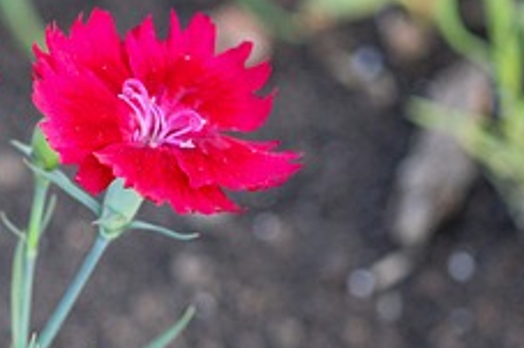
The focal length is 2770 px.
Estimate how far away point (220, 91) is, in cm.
34.3
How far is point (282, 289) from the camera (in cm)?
50.8
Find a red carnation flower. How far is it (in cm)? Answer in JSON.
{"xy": [158, 111], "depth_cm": 33.8}
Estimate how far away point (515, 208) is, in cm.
51.1
